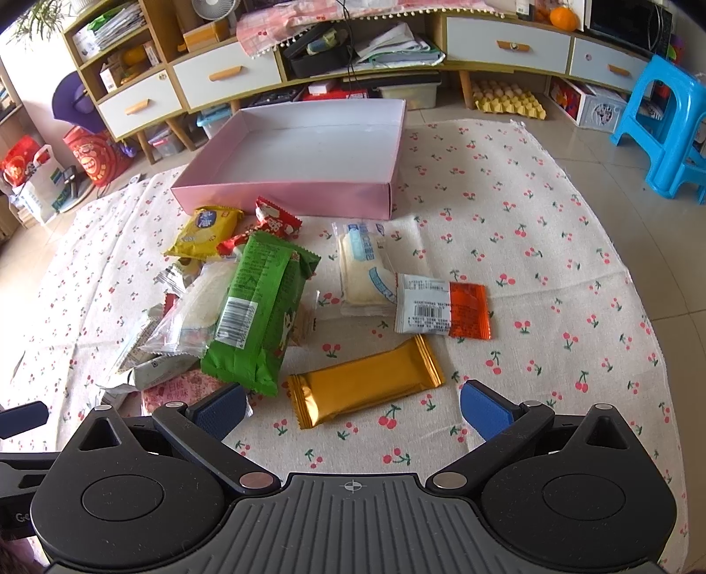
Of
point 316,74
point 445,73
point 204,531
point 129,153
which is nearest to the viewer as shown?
point 204,531

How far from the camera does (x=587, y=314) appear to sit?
227 mm

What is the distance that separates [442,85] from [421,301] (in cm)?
122.6

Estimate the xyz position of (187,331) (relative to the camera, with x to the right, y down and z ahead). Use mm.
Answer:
(-110, 18, 197)

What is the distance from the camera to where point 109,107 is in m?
0.839

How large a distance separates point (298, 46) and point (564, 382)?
108.5 cm

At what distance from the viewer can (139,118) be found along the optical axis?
3.037 ft

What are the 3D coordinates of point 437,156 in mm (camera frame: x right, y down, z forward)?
(101, -179, 362)

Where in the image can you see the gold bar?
[366, 382]

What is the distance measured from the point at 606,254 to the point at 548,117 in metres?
1.127

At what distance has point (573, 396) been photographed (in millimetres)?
197

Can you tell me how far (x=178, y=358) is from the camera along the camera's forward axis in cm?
21.4

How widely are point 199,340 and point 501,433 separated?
18.7 centimetres

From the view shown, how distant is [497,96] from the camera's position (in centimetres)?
100.1

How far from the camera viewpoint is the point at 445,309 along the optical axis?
0.237 metres

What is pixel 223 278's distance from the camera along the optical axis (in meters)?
0.234

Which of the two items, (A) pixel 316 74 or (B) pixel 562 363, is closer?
(B) pixel 562 363
